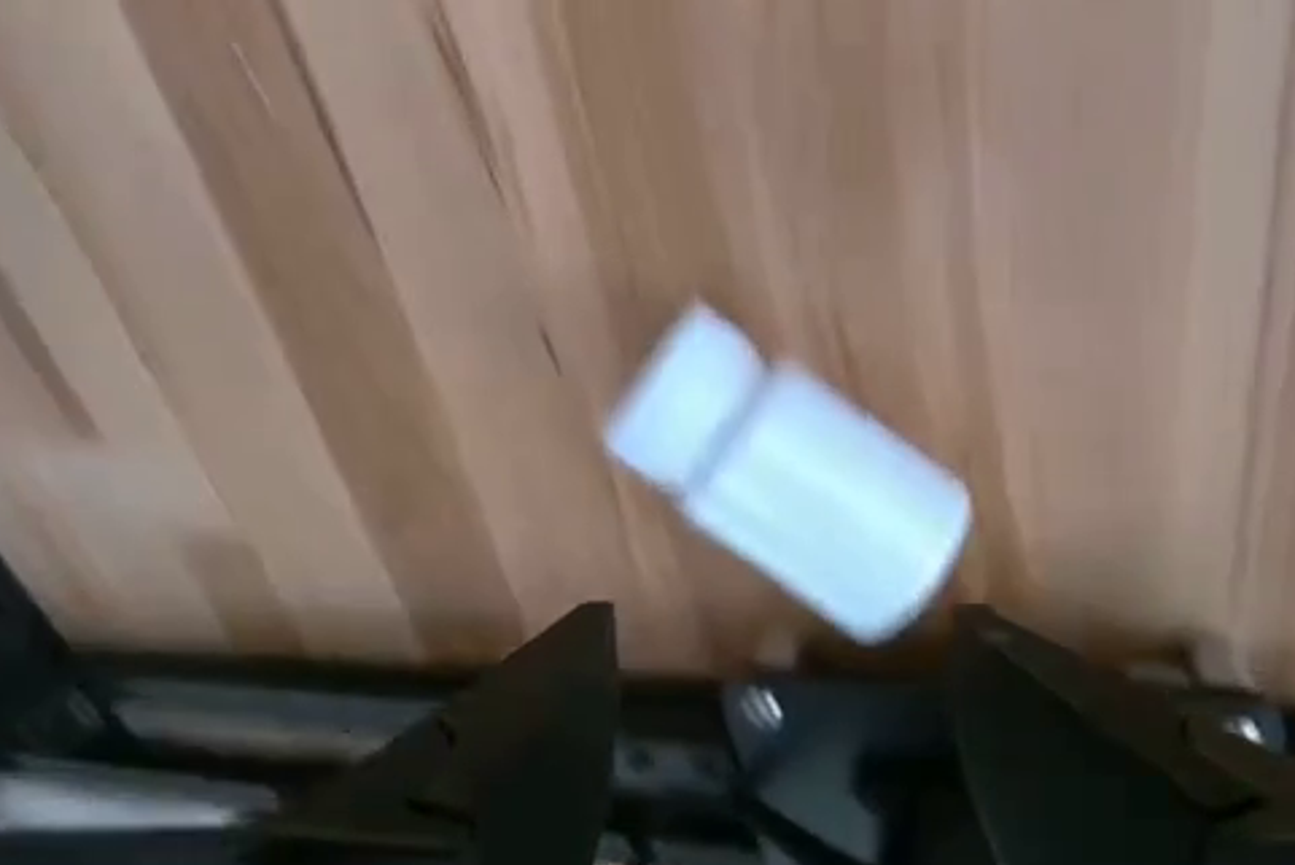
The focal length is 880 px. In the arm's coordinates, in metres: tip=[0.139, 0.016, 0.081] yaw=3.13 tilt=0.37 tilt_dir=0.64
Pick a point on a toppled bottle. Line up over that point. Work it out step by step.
Toppled bottle: pixel (792, 507)
Spot straight below the gripper: (900, 327)
Offset right in the image ≈ -0.012 m
Offset up in the image ≈ -0.021 m
Image right, in the arm's axes = (cos(yaw), sin(yaw)) = (cos(3.13), sin(3.13)) = (-1.000, 0.012)
Image up, in the arm's axes = (-sin(yaw), cos(yaw)) = (-0.012, -1.000)
Move = offset right × image right + offset up × image up = -0.012 × (-1.000, 0.012) + (-0.021) × (-0.012, -1.000) = (0.012, 0.021) m
New position = tip + move = (0.139, 0.016) + (0.012, 0.021) = (0.151, 0.037) m
Distance to move = √(0.012² + 0.021²) = 0.024 m
Lined up before the move (within 0.02 m)? 0.024 ≥ 0.02, so no
